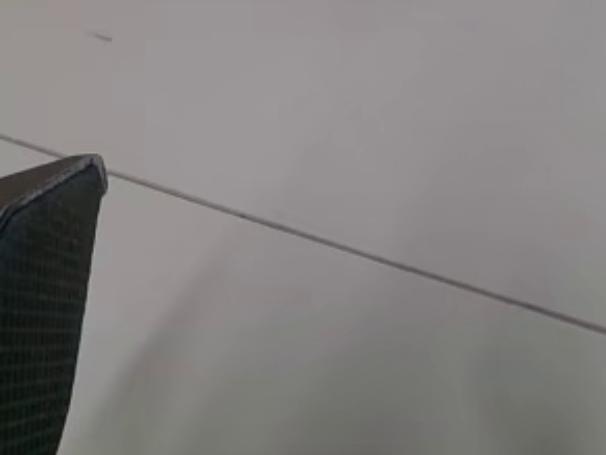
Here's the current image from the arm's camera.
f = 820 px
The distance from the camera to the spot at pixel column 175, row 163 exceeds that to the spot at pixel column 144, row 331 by 0.050m.
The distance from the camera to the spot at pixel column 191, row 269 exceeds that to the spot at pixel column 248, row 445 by 0.041m.
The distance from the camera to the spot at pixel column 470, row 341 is 0.196m.
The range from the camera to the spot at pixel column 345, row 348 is 0.194m.
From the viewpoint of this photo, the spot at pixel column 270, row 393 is 0.183m away.
